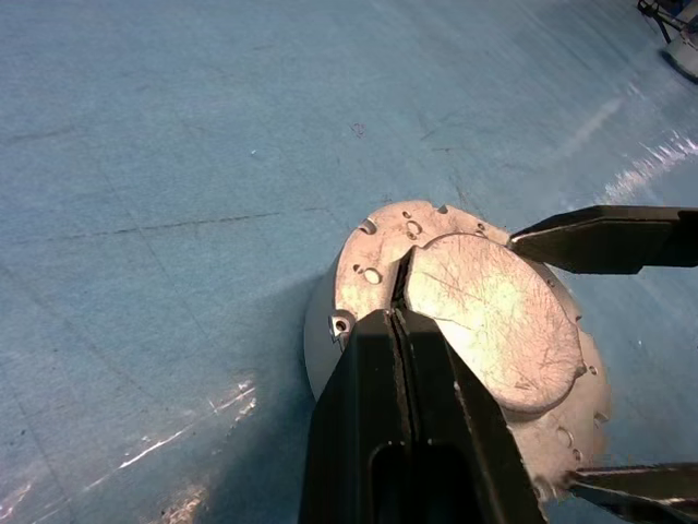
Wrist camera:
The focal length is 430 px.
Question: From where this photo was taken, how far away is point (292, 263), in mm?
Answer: ~157 mm

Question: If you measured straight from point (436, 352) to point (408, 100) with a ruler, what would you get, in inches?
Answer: ~8.1 in

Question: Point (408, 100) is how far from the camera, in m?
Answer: ~0.250 m

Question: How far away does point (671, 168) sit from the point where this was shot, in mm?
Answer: ~385 mm

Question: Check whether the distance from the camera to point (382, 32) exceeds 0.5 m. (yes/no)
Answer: no

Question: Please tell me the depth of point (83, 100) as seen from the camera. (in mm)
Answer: ~156 mm

